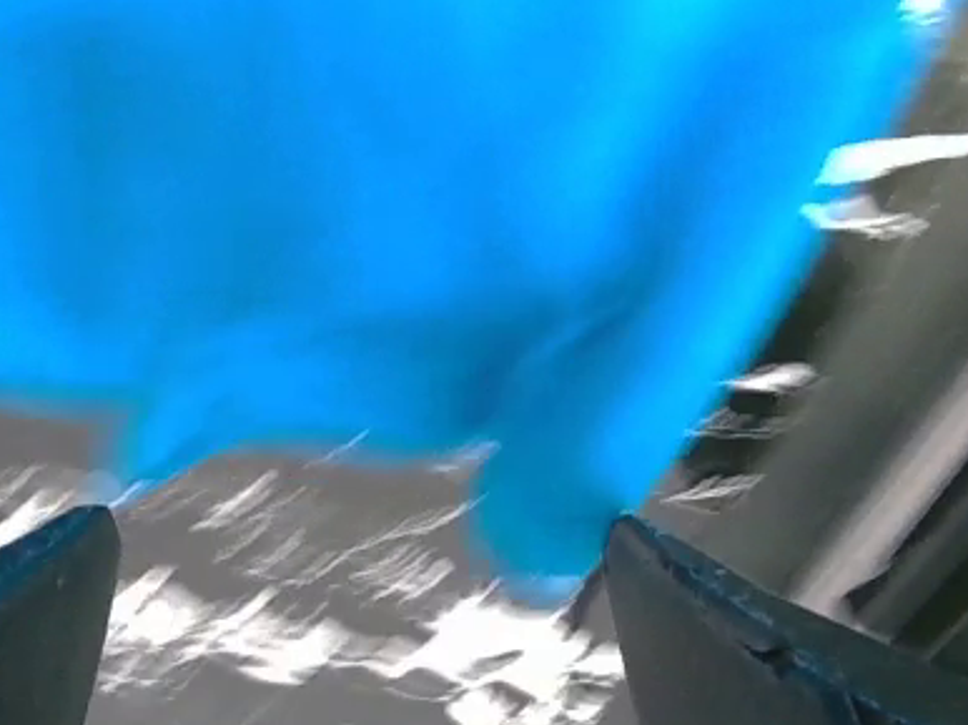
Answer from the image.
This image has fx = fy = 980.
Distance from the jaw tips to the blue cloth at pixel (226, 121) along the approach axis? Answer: 5.2 cm.
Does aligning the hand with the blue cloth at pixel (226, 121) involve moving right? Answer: No.
